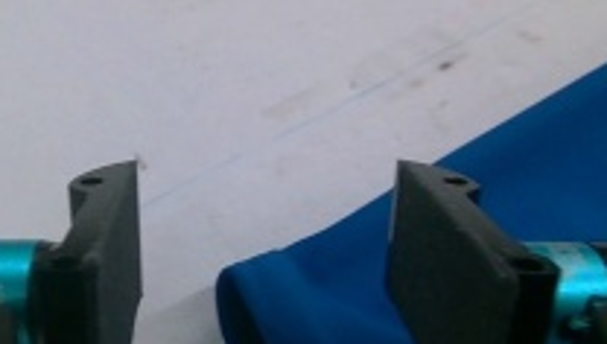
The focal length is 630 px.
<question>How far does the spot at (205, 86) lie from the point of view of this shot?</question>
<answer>17.7 cm</answer>
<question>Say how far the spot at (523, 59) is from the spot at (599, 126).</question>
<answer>3.2 cm</answer>
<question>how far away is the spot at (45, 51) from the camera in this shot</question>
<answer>17.6 cm</answer>
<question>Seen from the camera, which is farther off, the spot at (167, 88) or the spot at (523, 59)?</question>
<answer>The spot at (523, 59)</answer>
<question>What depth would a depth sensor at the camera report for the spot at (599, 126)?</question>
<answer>18.3 cm</answer>
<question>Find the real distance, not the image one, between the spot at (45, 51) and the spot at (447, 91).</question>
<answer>11.6 cm</answer>
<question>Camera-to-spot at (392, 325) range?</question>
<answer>12.7 cm</answer>
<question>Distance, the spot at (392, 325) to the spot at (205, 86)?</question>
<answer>8.7 cm</answer>
